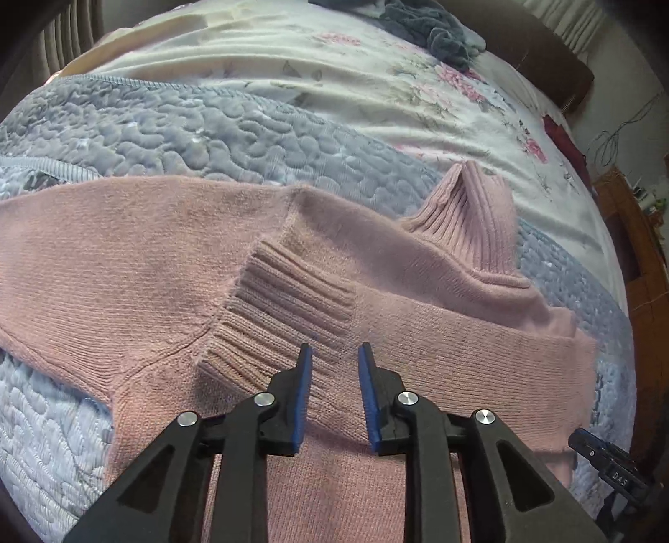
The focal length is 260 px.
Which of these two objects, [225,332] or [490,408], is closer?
[225,332]

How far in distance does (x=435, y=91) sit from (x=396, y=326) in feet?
1.54

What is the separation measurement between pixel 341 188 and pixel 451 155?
0.19 metres

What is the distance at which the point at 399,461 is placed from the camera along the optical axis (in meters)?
0.13

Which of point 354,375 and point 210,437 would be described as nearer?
point 210,437

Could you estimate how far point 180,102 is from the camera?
174 mm

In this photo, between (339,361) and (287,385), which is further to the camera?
(339,361)

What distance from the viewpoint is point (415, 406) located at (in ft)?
0.24

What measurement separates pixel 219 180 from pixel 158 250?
0.07 m

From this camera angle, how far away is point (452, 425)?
70 mm

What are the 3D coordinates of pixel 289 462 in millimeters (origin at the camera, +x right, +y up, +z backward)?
(-25, -99, -116)

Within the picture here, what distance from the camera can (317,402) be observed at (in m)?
0.14

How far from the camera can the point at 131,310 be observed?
115 mm

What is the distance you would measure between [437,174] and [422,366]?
0.21 meters

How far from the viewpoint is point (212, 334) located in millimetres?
119

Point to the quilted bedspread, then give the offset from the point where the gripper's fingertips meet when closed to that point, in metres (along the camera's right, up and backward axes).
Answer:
(176,134), offset (-0.136, 0.164, -0.031)

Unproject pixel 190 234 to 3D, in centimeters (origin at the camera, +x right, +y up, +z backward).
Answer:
(-9.2, 3.2, -14.4)

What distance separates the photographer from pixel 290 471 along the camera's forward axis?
0.11 metres
